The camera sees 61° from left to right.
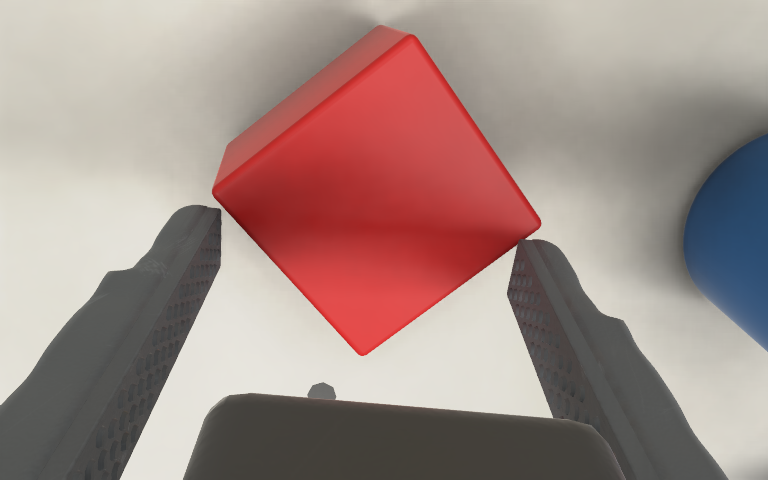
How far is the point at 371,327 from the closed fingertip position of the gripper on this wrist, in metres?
0.020

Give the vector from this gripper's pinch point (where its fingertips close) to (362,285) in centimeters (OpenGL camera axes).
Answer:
(-0.2, -0.8, 0.4)

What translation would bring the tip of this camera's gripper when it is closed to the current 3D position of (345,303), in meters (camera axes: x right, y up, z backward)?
(-0.006, -0.013, 0.003)

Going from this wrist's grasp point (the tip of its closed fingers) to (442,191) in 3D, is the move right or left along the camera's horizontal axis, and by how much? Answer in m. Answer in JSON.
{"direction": "right", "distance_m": 0.018}

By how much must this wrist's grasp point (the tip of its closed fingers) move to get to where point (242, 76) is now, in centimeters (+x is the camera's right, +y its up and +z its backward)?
(-3.8, 5.2, -2.5)

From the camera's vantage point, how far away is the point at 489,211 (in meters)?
0.163

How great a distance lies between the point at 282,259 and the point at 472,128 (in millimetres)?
56

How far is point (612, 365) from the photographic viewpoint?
0.380 feet

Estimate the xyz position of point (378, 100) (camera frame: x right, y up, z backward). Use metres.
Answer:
(-0.001, 0.032, -0.149)

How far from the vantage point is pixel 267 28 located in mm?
189

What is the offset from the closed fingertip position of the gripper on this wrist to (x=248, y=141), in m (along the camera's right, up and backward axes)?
(-0.032, 0.029, -0.004)

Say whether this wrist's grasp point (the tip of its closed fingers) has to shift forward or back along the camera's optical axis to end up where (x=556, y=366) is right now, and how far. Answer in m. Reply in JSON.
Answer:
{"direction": "back", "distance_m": 0.041}

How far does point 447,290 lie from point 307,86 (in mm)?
69

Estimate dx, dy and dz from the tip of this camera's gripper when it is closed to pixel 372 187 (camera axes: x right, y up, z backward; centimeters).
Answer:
(0.1, 1.6, 1.3)

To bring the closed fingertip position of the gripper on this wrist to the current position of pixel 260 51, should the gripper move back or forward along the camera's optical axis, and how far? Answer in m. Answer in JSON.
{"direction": "forward", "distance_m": 0.022}

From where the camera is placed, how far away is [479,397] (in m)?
0.247

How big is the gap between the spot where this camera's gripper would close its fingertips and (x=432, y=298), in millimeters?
21

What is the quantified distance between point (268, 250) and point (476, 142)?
5.7cm

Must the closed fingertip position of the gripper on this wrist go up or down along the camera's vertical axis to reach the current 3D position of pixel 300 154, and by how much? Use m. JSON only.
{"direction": "up", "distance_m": 0.023}

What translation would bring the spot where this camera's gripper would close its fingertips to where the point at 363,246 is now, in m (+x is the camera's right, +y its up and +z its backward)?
(-0.001, 0.002, 0.008)
